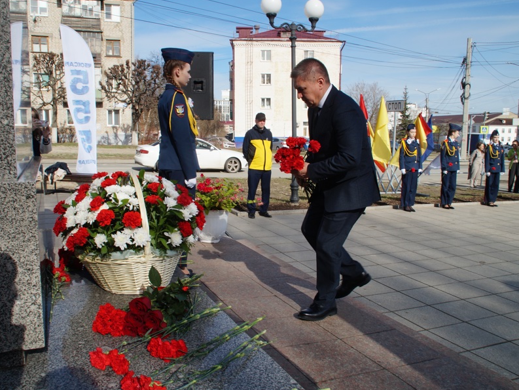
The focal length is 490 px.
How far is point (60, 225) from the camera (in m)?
3.822
